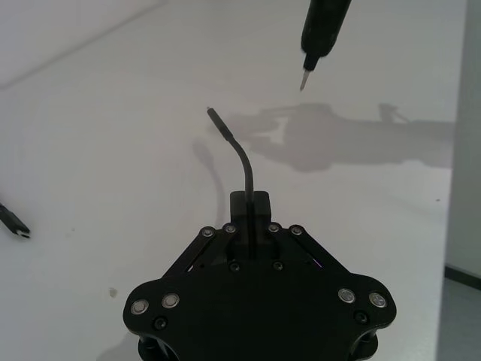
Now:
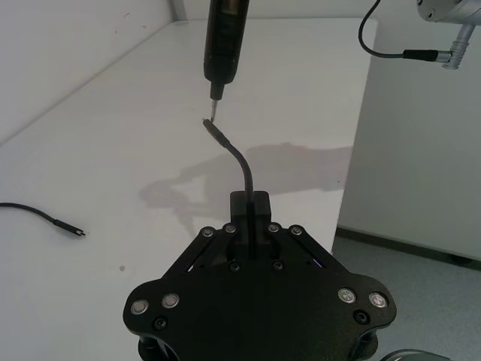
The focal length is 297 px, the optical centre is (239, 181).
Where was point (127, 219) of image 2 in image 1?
[137, 206]
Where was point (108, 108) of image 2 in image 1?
[129, 64]
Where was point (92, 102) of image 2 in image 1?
[110, 56]
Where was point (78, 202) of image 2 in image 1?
[75, 175]
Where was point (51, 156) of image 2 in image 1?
[52, 112]
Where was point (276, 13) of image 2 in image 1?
out of view
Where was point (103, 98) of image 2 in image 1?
[124, 52]
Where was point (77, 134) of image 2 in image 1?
[87, 90]
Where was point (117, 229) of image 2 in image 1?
[122, 218]
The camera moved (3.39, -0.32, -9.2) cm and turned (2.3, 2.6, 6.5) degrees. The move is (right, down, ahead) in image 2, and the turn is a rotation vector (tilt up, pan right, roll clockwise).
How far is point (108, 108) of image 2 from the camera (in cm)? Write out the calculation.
Same point in image 1: (129, 64)
Lens distortion: small
With the camera's turn undone = (129, 64) rotated by (-2.3, -2.6, -6.5) degrees = (103, 89)
Shift in y = 89 - 108 = -19 px
Pixels from centre = 89 - 181 = -92 px
Depth = (focal length * move down - pixels from centre * move ahead) / shift = (297 * (-0.32) - (-92) * (-9.2)) / (-19) = (-95.04 - 846.4) / (-19) = -941.44 / (-19) = 49.5 cm
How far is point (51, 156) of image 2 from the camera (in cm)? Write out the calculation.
Same point in image 1: (52, 112)
Lens distortion: small
With the camera's turn undone = (52, 112) rotated by (-2.3, -2.6, -6.5) degrees = (28, 145)
Shift in x = 28 - 51 = -23 px
Pixels from centre = 28 - 239 = -211 px
Depth = (focal length * move right - pixels from centre * move ahead) / shift = (297 * 3.39 - (-211) * (-9.2)) / (-23) = (1006.83 - 1941.2) / (-23) = -934.37 / (-23) = 40.6 cm
